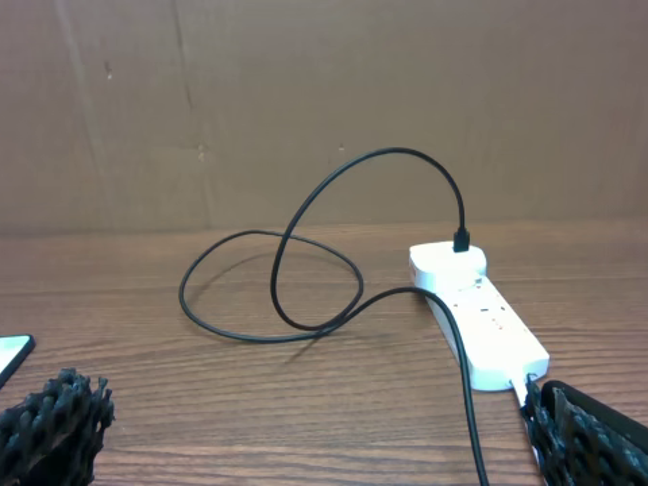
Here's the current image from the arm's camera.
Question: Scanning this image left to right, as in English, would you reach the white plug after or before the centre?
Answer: after

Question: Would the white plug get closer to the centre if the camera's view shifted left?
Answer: no

